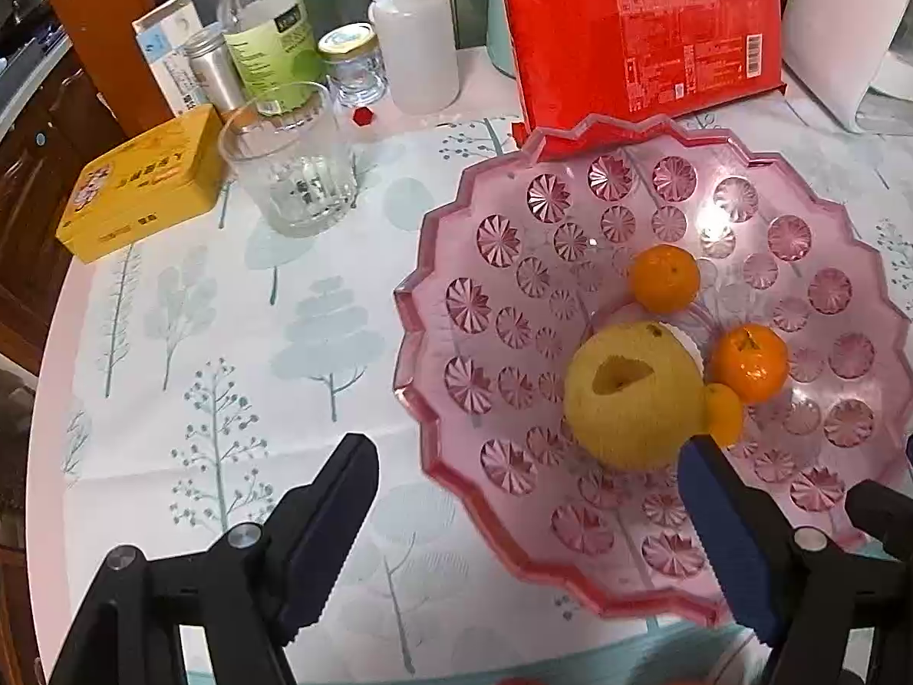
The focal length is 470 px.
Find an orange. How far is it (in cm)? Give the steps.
Location: (663, 278)
Endpoints: (653, 246), (675, 310)
Span in the image = sqrt((675 - 653)**2 + (310 - 246)**2) = 68 px
Physical span ~ 3.9 cm
Depth = focal length * physical span / span in the image = 470 * 3.9 / 68 = 27.0 cm
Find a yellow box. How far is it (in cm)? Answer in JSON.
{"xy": [156, 181], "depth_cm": 29.0}
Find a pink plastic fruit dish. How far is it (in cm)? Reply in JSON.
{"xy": [522, 265], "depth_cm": 26.6}
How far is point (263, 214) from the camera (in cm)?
29.9
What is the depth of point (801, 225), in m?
0.258
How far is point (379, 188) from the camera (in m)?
0.337
